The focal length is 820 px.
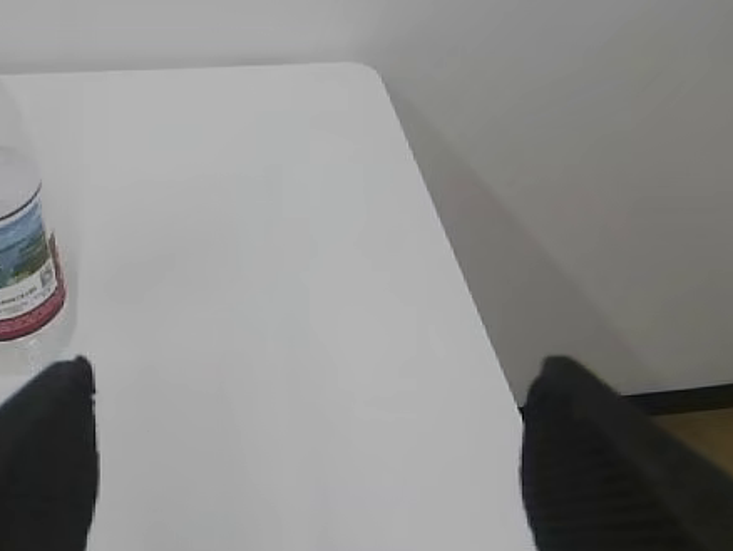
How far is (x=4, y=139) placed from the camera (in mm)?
380

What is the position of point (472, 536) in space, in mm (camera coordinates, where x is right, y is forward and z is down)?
(55, 451, 137)

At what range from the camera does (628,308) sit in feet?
3.779

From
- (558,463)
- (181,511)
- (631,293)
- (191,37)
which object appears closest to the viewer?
(558,463)

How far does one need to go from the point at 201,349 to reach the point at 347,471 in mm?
118

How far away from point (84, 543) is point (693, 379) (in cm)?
135.0

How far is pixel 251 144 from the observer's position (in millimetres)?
652

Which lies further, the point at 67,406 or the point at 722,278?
the point at 722,278

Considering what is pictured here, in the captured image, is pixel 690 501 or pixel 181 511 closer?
pixel 690 501

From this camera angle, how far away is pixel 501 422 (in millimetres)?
503

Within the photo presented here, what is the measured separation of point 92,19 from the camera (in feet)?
2.184

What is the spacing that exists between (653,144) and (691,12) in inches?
6.58

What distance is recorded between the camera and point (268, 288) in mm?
550

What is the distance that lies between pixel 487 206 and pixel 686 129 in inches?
8.80

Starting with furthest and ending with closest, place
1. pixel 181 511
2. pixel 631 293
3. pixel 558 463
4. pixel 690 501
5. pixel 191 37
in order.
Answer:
pixel 631 293, pixel 191 37, pixel 181 511, pixel 558 463, pixel 690 501

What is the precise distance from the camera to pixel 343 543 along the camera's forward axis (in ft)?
1.438

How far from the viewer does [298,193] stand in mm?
619

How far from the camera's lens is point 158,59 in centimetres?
71.2

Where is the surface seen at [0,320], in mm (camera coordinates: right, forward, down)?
(-198, 437, 25)

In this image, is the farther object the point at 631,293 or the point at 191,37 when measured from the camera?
the point at 631,293

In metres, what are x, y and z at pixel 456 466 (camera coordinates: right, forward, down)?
(0.050, 0.478, 0.107)

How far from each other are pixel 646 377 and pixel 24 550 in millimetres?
1310

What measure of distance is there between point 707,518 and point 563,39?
752 mm
